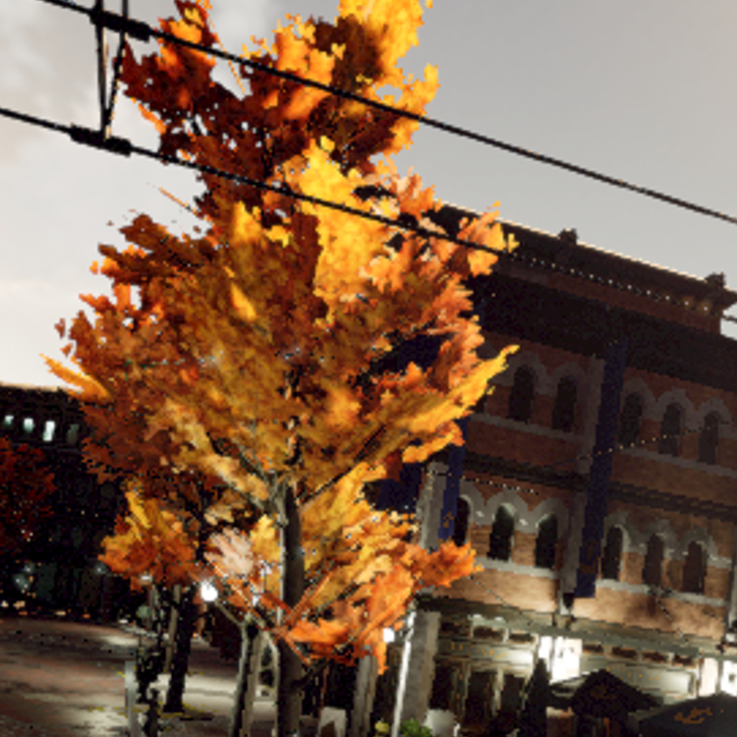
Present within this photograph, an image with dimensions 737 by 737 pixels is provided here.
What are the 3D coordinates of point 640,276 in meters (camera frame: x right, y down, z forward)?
(8.04, -2.46, 26.60)

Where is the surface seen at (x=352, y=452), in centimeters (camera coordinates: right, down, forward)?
(-17, 98, 955)

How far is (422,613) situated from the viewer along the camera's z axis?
15.8 metres

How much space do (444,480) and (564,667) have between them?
14.6ft

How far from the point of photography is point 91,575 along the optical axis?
54.7 metres

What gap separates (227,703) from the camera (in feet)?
72.2

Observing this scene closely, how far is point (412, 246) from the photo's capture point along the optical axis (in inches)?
387

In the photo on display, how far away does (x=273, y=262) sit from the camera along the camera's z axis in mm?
8827

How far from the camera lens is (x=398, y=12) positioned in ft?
36.7

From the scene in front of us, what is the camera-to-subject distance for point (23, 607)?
5182 centimetres

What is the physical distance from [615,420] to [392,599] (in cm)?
948

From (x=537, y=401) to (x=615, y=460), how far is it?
2.12 metres

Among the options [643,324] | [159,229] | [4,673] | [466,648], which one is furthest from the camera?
[4,673]

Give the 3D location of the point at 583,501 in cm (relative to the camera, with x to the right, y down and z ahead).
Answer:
(435, 276, 1726)

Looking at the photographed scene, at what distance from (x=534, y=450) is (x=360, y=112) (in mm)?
8217

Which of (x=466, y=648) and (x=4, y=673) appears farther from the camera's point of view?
(x=4, y=673)

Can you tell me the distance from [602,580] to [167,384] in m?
10.7

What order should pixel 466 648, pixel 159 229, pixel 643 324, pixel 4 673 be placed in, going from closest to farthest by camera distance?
pixel 159 229 < pixel 466 648 < pixel 643 324 < pixel 4 673

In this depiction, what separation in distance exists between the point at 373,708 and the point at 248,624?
7.71 metres

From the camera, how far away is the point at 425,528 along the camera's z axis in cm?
1631

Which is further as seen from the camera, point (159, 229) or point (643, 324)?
point (643, 324)

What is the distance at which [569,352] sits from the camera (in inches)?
711
